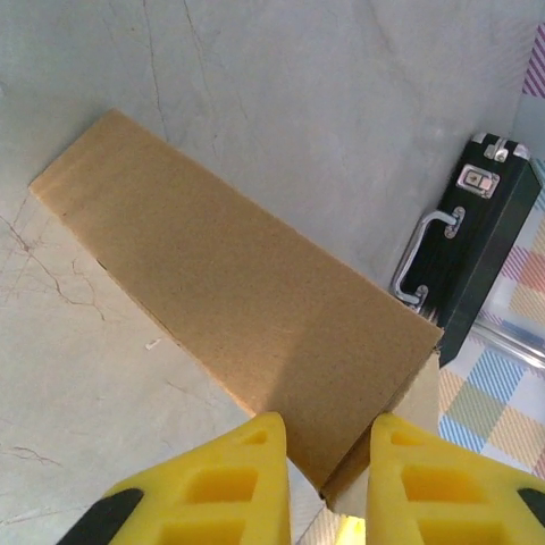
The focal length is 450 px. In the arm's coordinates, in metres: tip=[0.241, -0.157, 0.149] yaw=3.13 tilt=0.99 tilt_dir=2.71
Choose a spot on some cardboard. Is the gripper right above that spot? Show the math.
Cardboard: pixel (302, 340)
Where the gripper would land: (270, 402)
Error right in the image ≈ 0.015 m
Error up in the image ≈ 0.006 m
Image right, in the arm's axes = (cos(yaw), sin(yaw)) = (cos(3.13), sin(3.13)) = (-1.000, 0.012)
Image up, in the arm's axes = (-sin(yaw), cos(yaw)) = (-0.012, -1.000)
Move = error right * image right + error up * image up = 0.015 * (-1.000, 0.012) + 0.006 * (-0.012, -1.000) = (-0.015, -0.006) m
New position = tip + move = (0.241, -0.157) + (-0.015, -0.006) = (0.226, -0.163) m
Distance to move = sqrt((-0.015)^2 + (-0.006)^2) = 0.016 m
Lined up (within 0.02 m)? 0.016 < 0.02, so yes
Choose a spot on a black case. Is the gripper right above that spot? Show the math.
Black case: pixel (461, 243)
Where the gripper would land: (270, 402)
Error right in the image ≈ 0.346 m
Error up in the image ≈ -0.233 m, after correcting for the viewing angle (in raw pixels, the point is above the landing spot)
Image right, in the arm's axes = (cos(yaw), sin(yaw)) = (cos(3.13), sin(3.13)) = (-1.000, 0.012)
Image up, in the arm's axes = (-sin(yaw), cos(yaw)) = (-0.012, -1.000)
Move = error right * image right + error up * image up = 0.346 * (-1.000, 0.012) + (-0.233) * (-0.012, -1.000) = (-0.343, 0.237) m
New position = tip + move = (0.241, -0.157) + (-0.343, 0.237) = (-0.102, 0.080) m
Distance to move = sqrt((-0.343)^2 + 0.237^2) = 0.417 m
Lined up (within 0.02 m)? 0.417 >= 0.02, so no
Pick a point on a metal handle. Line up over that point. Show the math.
Metal handle: pixel (451, 220)
Where the gripper would land: (270, 402)
Error right in the image ≈ 0.348 m
Error up in the image ≈ -0.212 m, after correcting for the viewing angle (in raw pixels, the point is above the landing spot)
Image right, in the arm's axes = (cos(yaw), sin(yaw)) = (cos(3.13), sin(3.13)) = (-1.000, 0.012)
Image up, in the arm's axes = (-sin(yaw), cos(yaw)) = (-0.012, -1.000)
Move = error right * image right + error up * image up = 0.348 * (-1.000, 0.012) + (-0.212) * (-0.012, -1.000) = (-0.345, 0.216) m
New position = tip + move = (0.241, -0.157) + (-0.345, 0.216) = (-0.104, 0.059) m
Distance to move = sqrt((-0.345)^2 + 0.216^2) = 0.407 m
Lined up to begin with (within 0.02 m)? 0.407 >= 0.02, so no
